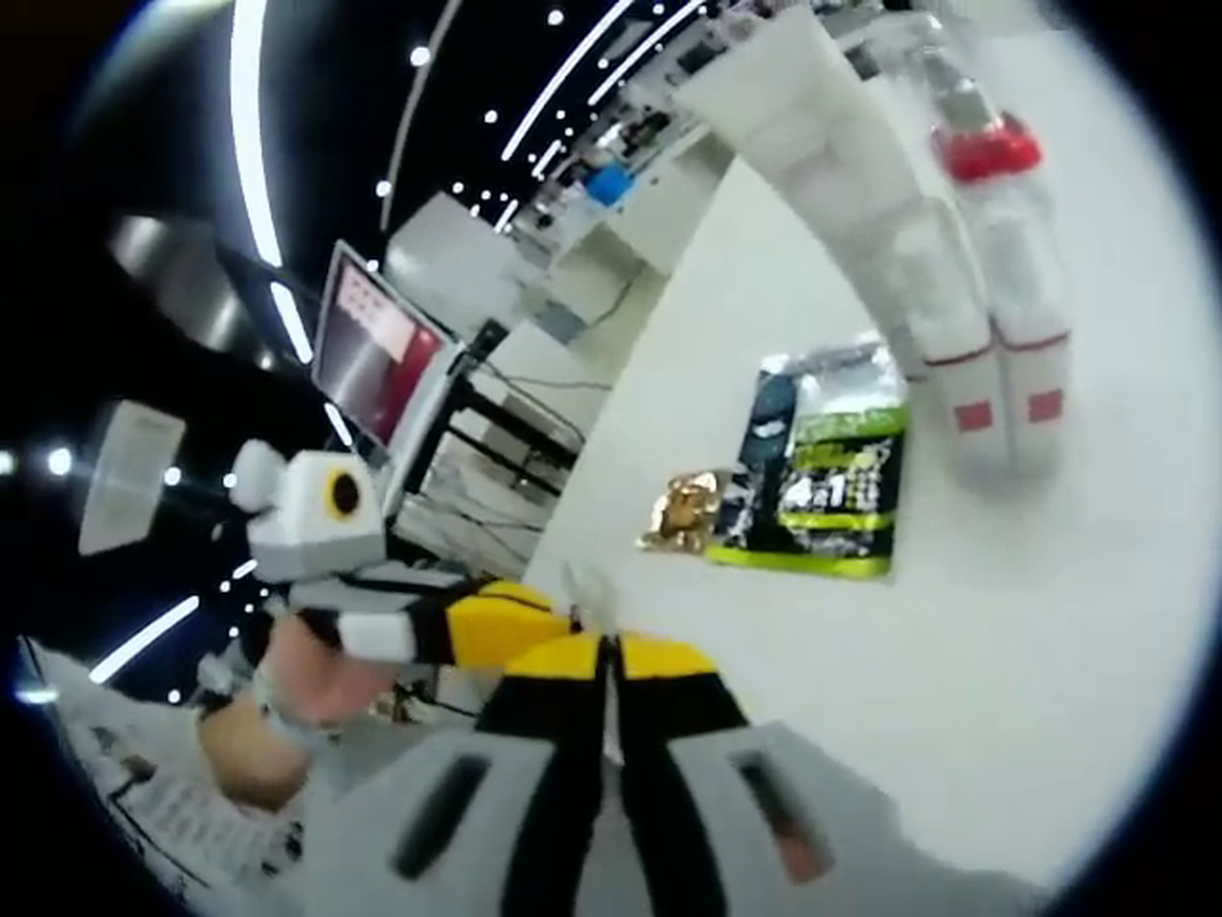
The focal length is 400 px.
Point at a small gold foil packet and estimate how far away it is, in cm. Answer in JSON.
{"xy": [684, 511], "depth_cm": 27.8}
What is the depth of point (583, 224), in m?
2.901
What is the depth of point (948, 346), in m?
0.085
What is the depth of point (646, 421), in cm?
39.6
